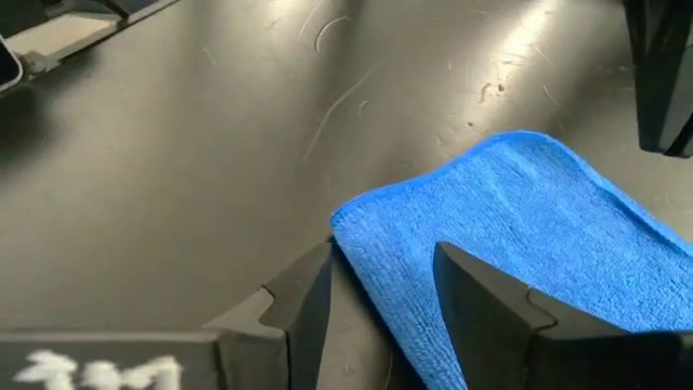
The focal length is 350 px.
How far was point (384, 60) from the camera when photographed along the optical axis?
21.3 centimetres

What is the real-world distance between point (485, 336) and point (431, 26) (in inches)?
9.06

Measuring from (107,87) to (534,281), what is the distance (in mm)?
205

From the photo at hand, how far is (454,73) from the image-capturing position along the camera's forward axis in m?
0.22

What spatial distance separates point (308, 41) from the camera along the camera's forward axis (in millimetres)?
210

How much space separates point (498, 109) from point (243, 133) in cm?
14.3

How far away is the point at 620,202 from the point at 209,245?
7.16 inches

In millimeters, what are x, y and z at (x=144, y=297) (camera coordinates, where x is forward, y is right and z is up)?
(113, -66, -32)

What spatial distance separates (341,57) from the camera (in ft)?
0.68

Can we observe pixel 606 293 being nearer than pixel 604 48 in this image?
Yes

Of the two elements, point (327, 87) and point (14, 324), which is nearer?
point (14, 324)

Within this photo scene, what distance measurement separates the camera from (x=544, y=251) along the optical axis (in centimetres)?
14.5

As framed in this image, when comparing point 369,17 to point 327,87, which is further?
point 369,17

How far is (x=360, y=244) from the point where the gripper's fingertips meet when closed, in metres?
0.02

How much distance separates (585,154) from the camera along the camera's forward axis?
19.3 centimetres

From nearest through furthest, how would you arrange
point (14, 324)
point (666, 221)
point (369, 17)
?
1. point (14, 324)
2. point (666, 221)
3. point (369, 17)

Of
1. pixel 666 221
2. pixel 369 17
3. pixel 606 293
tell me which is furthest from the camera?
pixel 369 17

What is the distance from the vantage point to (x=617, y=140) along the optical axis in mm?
205

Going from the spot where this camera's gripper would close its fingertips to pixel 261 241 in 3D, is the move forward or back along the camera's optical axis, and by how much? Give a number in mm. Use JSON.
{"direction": "forward", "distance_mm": 22}

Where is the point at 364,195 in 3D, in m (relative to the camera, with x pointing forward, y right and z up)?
(0.145, 0.007, 0.000)

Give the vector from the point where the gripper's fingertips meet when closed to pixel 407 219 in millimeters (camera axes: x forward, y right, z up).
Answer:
(34, 13, 9)

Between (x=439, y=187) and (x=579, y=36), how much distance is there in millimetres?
230

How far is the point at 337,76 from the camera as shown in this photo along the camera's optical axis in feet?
0.64

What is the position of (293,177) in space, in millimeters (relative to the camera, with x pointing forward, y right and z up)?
(150, -23, 8)

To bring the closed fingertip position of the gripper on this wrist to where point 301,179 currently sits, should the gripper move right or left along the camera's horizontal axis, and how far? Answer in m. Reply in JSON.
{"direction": "left", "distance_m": 0.030}

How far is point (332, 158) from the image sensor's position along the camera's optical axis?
0.16 metres

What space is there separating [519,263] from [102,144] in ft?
0.58
